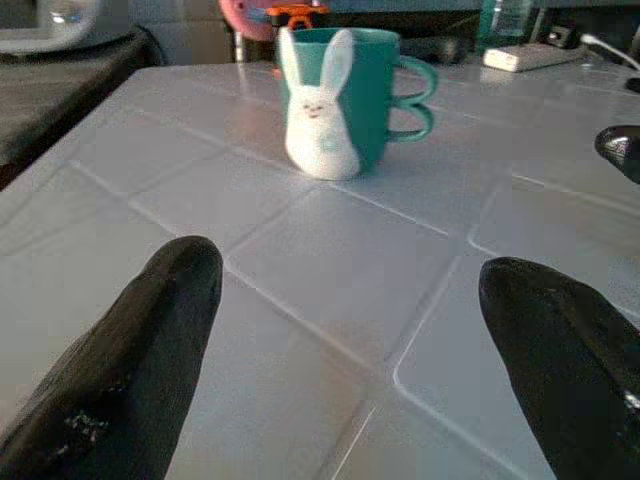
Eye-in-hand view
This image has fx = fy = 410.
A string stretched from the spot at pixel x=326, y=89 to the spot at pixel x=296, y=54 would measure 29 mm.
Ranking the spot at pixel x=288, y=419 and the spot at pixel x=244, y=283 by depth, the farther comes out as the spot at pixel x=244, y=283.
The distance from the camera to the spot at pixel x=326, y=89 is 240 mm.
